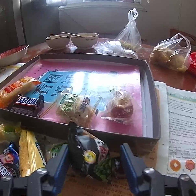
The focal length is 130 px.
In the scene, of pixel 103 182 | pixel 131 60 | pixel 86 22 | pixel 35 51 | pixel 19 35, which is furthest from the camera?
pixel 86 22

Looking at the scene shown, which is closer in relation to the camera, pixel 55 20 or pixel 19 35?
pixel 19 35

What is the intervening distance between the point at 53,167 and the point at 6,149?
0.093 metres

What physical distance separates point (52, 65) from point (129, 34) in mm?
324

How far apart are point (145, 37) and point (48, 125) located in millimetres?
1305

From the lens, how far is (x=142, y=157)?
0.454ft

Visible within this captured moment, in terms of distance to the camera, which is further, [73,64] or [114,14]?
[114,14]

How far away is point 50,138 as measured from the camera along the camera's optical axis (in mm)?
160

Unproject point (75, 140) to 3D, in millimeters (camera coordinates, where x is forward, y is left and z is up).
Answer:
(95, 18, -34)

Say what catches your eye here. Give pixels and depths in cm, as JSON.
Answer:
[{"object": "orange pack", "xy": [16, 90], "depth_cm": 20.3}, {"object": "dark box", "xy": [56, 127], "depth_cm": 13.8}, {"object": "red-lined bowl", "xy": [11, 55], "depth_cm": 36.9}, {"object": "black snack pack", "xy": [89, 151], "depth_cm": 9.1}]

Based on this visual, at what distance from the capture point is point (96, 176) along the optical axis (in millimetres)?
103

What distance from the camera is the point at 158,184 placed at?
0.055 m

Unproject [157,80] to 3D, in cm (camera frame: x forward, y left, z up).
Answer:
(29.8, -15.3, 5.0)

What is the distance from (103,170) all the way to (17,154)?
101 millimetres

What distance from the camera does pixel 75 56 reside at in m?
0.325

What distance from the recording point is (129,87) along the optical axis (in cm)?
23.7

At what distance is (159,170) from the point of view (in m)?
0.122

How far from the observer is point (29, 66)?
0.302m
